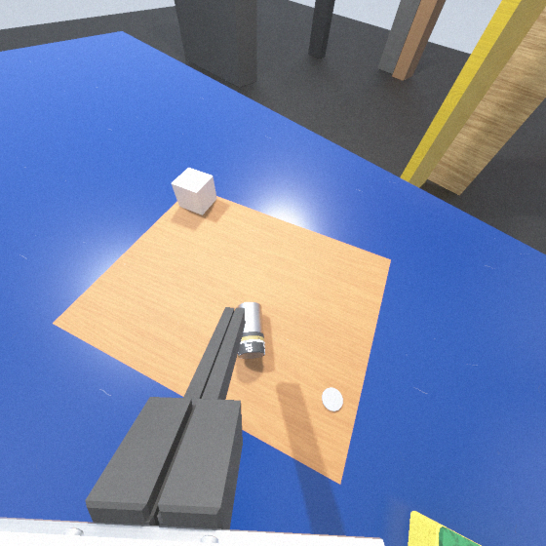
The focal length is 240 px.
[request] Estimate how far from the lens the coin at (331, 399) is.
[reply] about 21.9 centimeters
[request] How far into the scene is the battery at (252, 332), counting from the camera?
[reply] about 22.4 centimeters
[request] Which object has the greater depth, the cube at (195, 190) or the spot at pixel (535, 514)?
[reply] the cube at (195, 190)
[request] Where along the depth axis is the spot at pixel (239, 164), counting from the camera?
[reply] about 40.7 centimeters
